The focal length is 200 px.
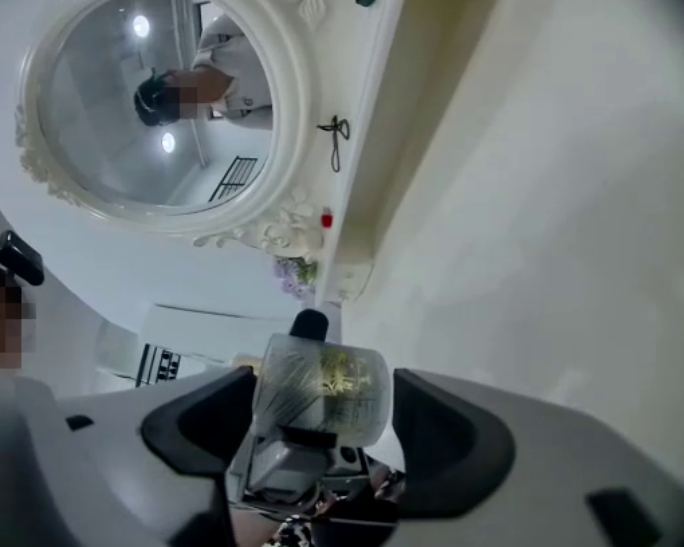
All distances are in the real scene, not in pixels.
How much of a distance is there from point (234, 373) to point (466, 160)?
21.2 centimetres

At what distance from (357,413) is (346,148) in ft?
0.730

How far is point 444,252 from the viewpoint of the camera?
6.95 inches

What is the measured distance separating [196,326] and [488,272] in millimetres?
1311

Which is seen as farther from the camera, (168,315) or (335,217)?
(168,315)

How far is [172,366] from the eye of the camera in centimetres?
235.0

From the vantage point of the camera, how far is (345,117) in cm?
17.9

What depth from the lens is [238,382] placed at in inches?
2.69

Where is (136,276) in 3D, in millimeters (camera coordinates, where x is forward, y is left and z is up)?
(659, 942, -17)

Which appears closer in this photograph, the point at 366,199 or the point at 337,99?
the point at 337,99

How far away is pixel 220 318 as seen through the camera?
103.8 centimetres

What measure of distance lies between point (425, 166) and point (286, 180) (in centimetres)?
20.7

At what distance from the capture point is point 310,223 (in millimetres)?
397

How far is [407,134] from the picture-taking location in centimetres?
24.2

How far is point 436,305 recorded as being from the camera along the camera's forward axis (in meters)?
0.183

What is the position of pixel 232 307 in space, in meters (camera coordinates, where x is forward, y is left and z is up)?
(0.954, 0.567, -0.181)

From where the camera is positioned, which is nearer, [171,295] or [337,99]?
[337,99]

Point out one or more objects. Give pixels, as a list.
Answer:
- bottle (322,396)
